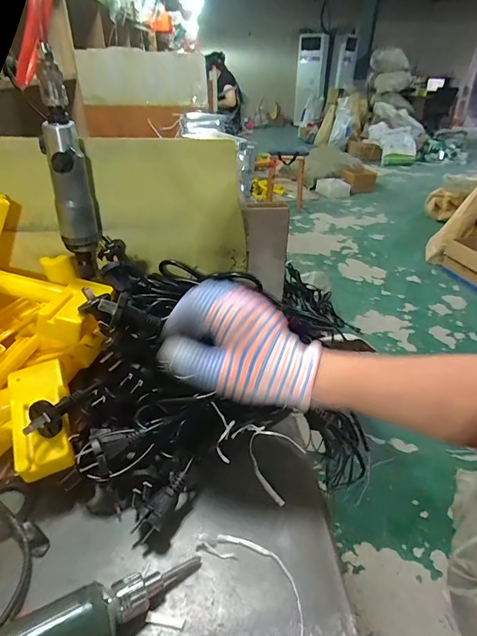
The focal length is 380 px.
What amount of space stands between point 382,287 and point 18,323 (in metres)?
2.179

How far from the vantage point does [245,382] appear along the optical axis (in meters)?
0.299

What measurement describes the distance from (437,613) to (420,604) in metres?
0.040

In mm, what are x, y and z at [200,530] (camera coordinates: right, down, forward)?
(-32, 181, 329)

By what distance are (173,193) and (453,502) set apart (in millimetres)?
1247

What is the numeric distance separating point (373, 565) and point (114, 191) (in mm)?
1118

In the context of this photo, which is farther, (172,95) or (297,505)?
(172,95)

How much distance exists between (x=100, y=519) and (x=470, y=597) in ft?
3.052

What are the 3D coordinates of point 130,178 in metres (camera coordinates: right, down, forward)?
(-0.133, -0.173, 0.467)

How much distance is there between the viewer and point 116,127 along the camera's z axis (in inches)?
59.22

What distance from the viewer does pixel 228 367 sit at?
0.300 m

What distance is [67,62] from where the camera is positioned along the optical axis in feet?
4.660

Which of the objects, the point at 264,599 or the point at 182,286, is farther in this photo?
the point at 182,286

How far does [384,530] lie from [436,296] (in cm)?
154.0

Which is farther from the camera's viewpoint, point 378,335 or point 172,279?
point 378,335

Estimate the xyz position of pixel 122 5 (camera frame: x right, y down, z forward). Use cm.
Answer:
(-68.0, -183.2, 219.9)

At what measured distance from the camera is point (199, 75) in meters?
1.403

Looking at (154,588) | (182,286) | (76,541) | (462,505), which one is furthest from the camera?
(462,505)

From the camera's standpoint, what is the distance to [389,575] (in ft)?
3.312

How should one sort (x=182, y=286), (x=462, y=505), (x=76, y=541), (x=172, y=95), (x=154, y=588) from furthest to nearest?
(x=172, y=95), (x=462, y=505), (x=182, y=286), (x=76, y=541), (x=154, y=588)

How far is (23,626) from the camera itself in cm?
24.2

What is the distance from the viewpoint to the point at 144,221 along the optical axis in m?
0.498

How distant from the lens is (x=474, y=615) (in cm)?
82.6
